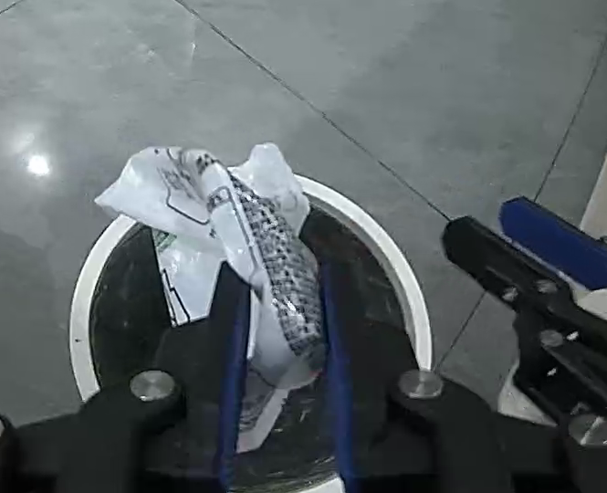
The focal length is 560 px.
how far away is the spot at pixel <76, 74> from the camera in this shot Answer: The spot at pixel <76, 74> has a depth from the camera of 69.0 cm.
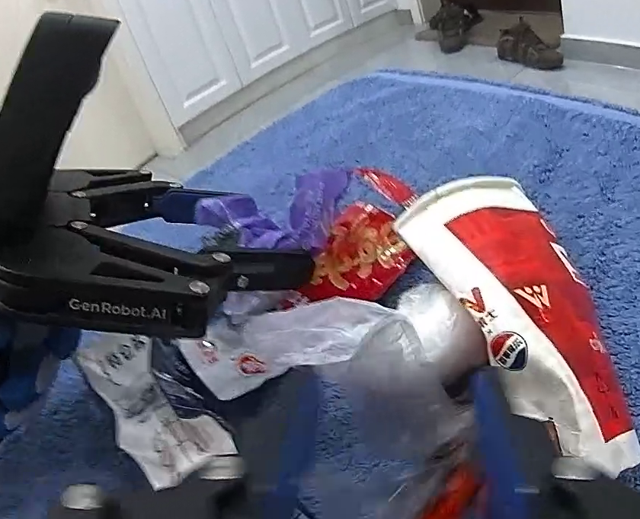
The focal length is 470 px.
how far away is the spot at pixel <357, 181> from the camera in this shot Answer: The spot at pixel <357, 181> has a depth from the camera of 29.5 cm.
